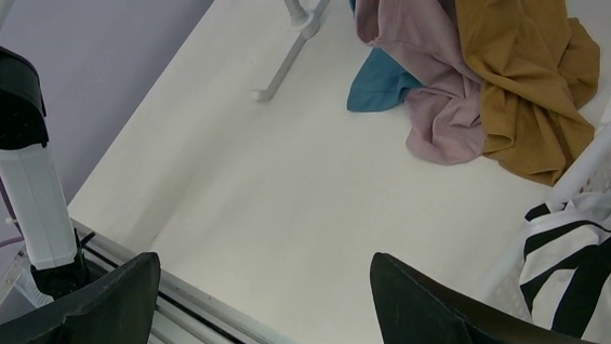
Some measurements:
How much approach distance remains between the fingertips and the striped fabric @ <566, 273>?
~7.2 centimeters.
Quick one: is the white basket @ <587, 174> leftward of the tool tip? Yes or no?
No.
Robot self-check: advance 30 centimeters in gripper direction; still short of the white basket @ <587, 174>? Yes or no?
No.
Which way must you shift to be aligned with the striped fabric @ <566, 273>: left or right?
Right.
